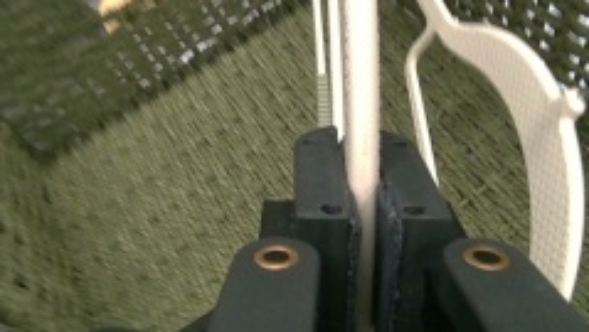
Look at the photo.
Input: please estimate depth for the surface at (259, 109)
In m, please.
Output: Roughly 0.32 m.
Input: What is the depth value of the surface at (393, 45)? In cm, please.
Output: 32 cm.
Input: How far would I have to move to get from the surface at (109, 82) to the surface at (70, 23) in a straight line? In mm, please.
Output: I'd say 48 mm.
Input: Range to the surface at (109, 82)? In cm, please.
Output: The surface at (109, 82) sits about 33 cm away.
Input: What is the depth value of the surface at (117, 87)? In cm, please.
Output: Depth: 33 cm.
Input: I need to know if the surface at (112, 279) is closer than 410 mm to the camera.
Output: Yep.
